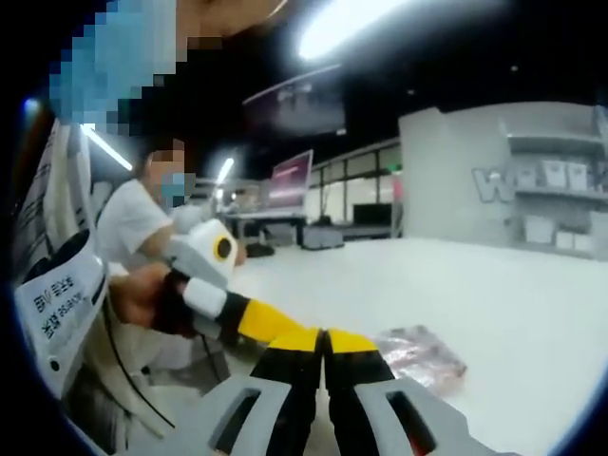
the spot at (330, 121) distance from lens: 0.67 meters
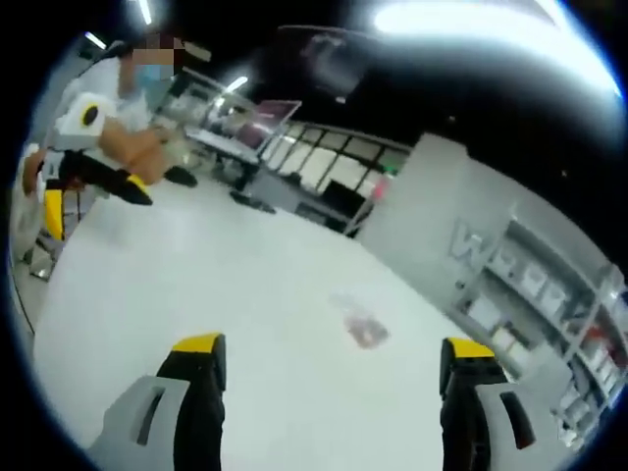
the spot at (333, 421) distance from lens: 0.14 meters
